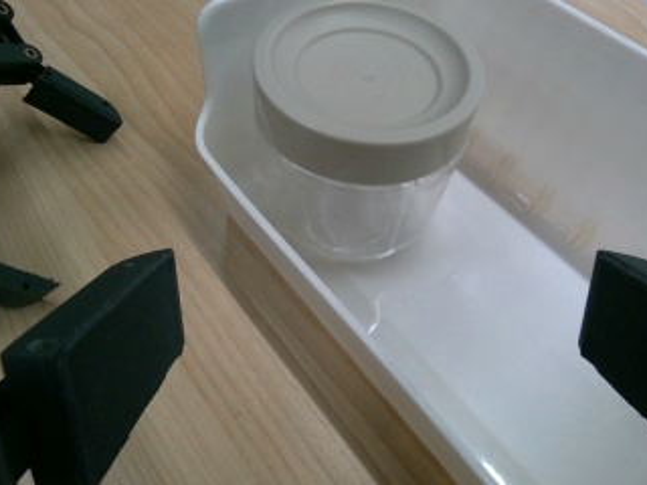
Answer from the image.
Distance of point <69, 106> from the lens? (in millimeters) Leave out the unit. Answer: 222
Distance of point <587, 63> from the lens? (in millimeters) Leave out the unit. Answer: 175
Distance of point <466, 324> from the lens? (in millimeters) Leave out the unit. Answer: 195
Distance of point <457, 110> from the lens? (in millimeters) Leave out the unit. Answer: 136
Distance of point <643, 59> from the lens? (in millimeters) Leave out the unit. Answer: 159
